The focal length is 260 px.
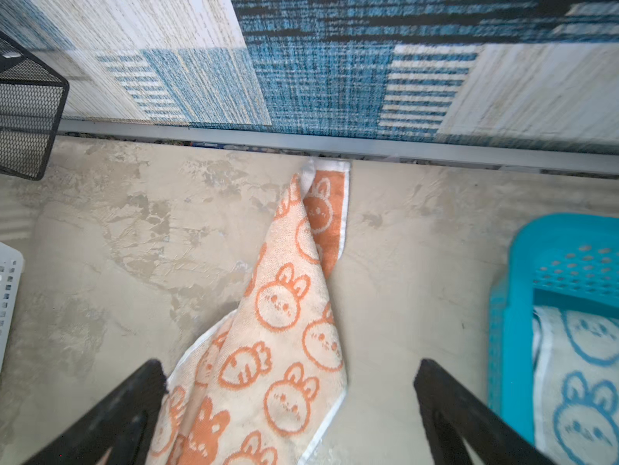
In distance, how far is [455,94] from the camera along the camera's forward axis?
0.906 feet

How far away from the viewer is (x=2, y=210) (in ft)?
1.215

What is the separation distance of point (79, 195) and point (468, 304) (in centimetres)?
52.1

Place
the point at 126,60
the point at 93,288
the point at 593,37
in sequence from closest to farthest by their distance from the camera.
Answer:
the point at 593,37
the point at 126,60
the point at 93,288

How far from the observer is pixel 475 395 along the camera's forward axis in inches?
10.22

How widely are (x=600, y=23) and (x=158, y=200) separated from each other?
1.483 feet

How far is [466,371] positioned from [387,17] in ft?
1.002

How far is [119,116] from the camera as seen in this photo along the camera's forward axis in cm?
39.4

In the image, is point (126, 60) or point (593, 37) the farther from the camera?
point (126, 60)

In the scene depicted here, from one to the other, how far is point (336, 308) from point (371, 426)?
0.107 m

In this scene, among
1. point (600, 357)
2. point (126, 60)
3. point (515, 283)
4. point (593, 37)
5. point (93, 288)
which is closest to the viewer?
point (515, 283)

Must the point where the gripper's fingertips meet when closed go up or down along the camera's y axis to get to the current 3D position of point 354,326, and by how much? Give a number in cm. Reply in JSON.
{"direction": "down", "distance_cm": 4.4}

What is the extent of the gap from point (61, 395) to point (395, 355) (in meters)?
0.394

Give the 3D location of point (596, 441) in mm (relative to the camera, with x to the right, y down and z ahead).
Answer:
(225, 154, 226)

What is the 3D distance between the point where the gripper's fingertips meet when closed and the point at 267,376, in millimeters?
212

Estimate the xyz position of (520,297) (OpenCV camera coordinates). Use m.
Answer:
(0.135, 0.039, 0.180)

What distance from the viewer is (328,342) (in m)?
0.278

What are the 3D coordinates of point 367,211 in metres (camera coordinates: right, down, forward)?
(0.066, -0.023, 0.311)

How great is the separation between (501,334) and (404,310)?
0.352ft

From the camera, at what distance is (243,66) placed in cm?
28.0

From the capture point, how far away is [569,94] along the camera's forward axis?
258 millimetres

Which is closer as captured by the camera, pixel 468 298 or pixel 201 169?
pixel 468 298

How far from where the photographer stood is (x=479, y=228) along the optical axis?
29.4cm

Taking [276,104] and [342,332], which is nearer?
[342,332]

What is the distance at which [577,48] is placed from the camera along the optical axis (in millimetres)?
220

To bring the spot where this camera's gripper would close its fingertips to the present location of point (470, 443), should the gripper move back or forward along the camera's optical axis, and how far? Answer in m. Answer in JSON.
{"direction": "back", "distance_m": 0.022}

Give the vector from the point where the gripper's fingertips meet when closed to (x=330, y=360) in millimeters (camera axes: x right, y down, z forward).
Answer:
(29, 75, 181)
